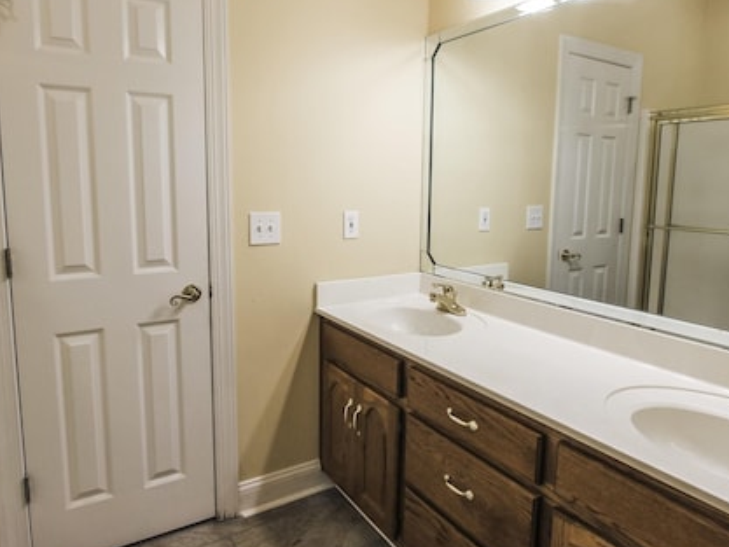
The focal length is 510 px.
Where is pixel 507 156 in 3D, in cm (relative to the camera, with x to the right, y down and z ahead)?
(56, -46, 196)

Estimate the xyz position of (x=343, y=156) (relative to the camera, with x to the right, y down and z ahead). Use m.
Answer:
(-0.08, -0.47, 2.01)

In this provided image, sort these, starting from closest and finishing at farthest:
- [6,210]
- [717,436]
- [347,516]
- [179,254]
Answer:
[717,436] < [6,210] < [179,254] < [347,516]

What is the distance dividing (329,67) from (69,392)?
4.78 ft

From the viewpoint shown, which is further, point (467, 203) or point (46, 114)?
point (467, 203)

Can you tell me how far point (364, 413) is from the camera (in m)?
1.79

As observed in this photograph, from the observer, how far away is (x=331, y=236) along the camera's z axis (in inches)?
80.5

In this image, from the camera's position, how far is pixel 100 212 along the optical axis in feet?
5.26

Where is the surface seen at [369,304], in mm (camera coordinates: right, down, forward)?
(22, 125, 2108)

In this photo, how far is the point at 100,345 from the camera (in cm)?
169

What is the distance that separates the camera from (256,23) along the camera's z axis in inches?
69.0

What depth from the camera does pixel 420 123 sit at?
2180mm

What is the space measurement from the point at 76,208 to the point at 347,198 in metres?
0.96

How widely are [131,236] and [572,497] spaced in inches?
57.0

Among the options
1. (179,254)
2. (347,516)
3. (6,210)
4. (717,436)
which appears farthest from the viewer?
(347,516)

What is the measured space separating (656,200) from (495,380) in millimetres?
719

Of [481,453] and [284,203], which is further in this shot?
[284,203]

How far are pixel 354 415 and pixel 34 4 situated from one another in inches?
64.3

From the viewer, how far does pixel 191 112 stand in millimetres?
1684

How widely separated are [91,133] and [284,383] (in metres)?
1.14

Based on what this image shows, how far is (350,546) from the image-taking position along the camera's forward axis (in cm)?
189

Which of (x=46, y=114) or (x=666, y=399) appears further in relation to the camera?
(x=46, y=114)

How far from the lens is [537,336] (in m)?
1.69
